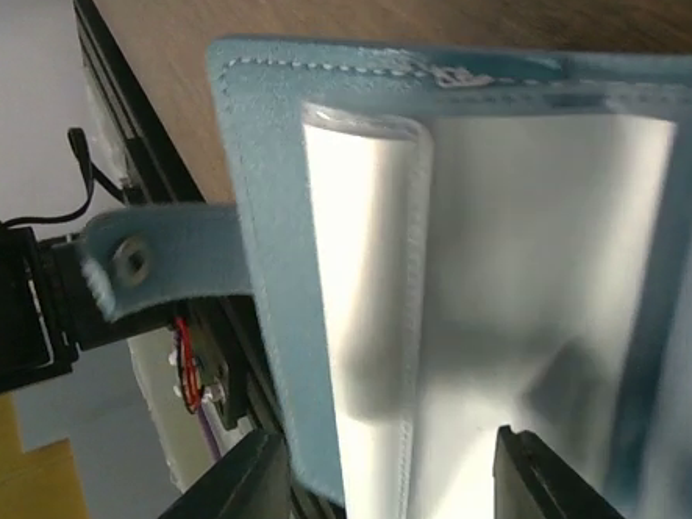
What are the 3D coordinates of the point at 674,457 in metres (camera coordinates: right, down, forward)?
(0.041, 0.025, 0.074)

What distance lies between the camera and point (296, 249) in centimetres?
9.8

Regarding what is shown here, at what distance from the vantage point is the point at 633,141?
0.215 ft

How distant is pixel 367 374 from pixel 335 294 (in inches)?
0.56

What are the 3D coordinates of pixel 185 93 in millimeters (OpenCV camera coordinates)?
(-73, -76, 279)

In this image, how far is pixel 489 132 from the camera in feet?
0.231

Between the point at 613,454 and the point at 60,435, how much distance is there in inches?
146.56

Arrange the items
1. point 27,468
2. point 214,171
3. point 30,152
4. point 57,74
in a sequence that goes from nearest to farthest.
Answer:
point 214,171
point 57,74
point 30,152
point 27,468

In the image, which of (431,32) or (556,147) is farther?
(431,32)

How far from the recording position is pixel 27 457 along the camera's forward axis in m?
3.150

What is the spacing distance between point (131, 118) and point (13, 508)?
328.2 cm

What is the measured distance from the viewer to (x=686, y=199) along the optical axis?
64 millimetres

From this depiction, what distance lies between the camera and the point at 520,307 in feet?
0.266

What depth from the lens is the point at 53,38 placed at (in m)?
0.554

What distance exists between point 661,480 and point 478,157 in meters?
0.048

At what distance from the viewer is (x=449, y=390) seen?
0.093m

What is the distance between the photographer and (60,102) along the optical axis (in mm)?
598

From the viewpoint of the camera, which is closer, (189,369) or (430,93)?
(430,93)

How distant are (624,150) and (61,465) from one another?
142.37 inches

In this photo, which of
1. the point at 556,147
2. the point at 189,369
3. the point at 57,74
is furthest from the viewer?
the point at 57,74

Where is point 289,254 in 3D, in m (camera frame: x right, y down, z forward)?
(-0.009, -0.001, 0.099)

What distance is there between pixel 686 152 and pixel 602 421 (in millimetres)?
39

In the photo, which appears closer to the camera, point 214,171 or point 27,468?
point 214,171
